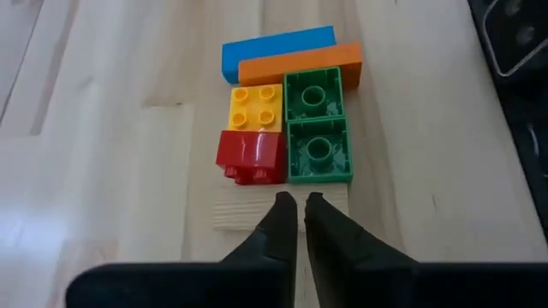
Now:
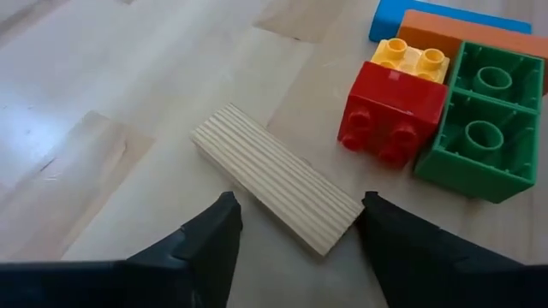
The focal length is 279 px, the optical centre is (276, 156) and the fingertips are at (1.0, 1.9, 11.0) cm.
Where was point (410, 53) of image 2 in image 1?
[252, 94]
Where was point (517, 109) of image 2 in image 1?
[332, 119]
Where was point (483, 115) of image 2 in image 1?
[317, 129]
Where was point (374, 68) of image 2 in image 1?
[226, 136]
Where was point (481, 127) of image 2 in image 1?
[315, 142]
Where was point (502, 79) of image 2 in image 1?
[319, 94]
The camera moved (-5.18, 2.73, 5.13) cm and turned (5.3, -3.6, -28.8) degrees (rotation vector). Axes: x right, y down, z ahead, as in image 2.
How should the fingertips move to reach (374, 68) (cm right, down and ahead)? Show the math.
Same point in image 1: (226, 136)
Lens distortion: small
Without the rotation = (226, 136) rotated by (-5.3, 3.6, 28.8) degrees = (253, 144)
Disparity in x = 253 - 374 = -121 px
Pixels from centre = 253 - 276 = -23 px
Depth = (focal length · move right - pixels from centre · move ahead) / disparity = (279 · (-5.18) - (-23) · 5.13) / (-121) = (-1445.22 - (-117.99)) / (-121) = -1327.23 / (-121) = 11.0 cm
Right of the camera = (x - centre x) · depth / focal length = (374 - 276) · 11.0 / 279 = 3.9 cm
Down from the camera = (y - centre y) · depth / focal length = (68 - 156) · 11.0 / 279 = -3.5 cm
Offset = (right, down, depth) - fingertips = (3.9, -3.5, 11.0) - (1.0, 1.9, 11.0) = (2.9, -5.4, 0.0) cm
Is that point where the fingertips would close? no
